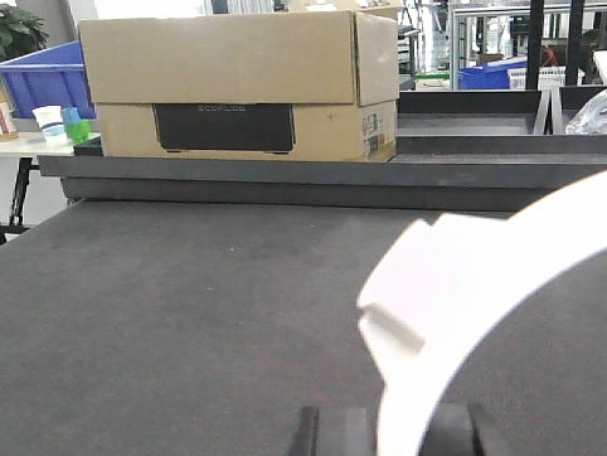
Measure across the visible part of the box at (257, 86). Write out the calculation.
Physical size ≈ 51.3 cm
Endpoints: (90, 86), (397, 86)
Size in the image = 397 − 90 = 307 px
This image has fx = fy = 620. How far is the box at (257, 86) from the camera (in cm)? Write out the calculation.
Depth = focal length × physical size ÷ size in the image = 620 × 51.3 ÷ 307 = 103.6 cm
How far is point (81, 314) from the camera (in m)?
0.764
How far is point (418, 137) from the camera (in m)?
1.245
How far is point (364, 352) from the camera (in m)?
0.655
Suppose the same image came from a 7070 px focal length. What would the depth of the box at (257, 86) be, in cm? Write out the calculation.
Depth = focal length × physical size ÷ size in the image = 7070 × 51.3 ÷ 307 = 1181.4 cm
